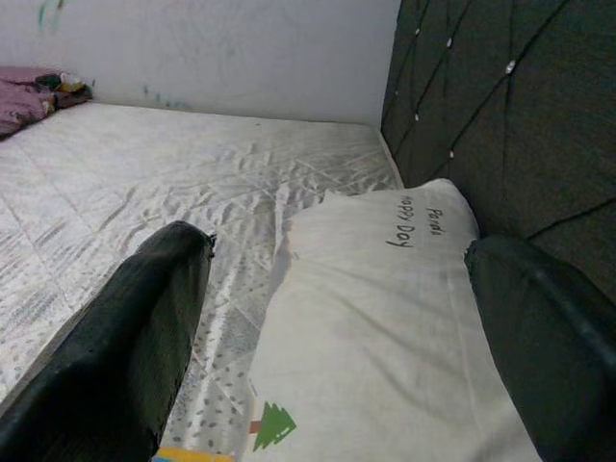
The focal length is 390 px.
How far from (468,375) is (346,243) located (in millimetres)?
217

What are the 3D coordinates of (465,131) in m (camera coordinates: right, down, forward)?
(0.270, -0.162, 0.667)

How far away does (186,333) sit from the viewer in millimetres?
86

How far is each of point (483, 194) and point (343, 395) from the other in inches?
15.45

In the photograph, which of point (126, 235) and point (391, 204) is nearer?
point (391, 204)

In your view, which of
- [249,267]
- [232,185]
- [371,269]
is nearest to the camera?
[371,269]

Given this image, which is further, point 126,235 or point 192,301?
point 126,235

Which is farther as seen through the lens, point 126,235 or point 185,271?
point 126,235

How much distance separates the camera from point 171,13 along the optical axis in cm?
128.2

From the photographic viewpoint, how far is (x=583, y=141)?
38.9 cm

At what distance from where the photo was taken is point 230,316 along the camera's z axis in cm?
60.7

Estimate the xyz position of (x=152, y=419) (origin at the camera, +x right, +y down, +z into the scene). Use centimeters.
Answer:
(-2.7, 3.4, 7.0)

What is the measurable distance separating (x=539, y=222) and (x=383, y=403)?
0.931 ft

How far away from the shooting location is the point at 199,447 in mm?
437

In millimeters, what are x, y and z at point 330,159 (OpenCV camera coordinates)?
(70, -193, 1131)

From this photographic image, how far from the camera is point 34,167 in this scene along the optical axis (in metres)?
0.965

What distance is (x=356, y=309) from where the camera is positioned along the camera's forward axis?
0.397m

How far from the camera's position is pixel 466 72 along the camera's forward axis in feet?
2.229

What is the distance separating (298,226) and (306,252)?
0.342 ft

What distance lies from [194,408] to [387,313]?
26.6 centimetres

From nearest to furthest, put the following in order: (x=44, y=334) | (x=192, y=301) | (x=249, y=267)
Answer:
1. (x=192, y=301)
2. (x=44, y=334)
3. (x=249, y=267)

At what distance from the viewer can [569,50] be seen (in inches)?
16.71

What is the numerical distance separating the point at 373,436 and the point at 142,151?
1009 millimetres
